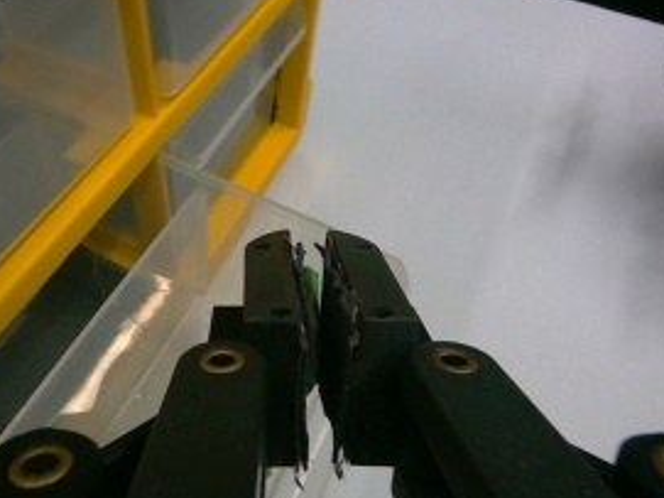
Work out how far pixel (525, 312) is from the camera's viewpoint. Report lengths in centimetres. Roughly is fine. approx. 30 centimetres
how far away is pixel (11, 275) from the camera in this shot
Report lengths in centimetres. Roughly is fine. approx. 13 centimetres
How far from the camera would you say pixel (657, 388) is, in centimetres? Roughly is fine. approx. 29 centimetres
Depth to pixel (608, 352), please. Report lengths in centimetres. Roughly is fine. approx. 29 centimetres
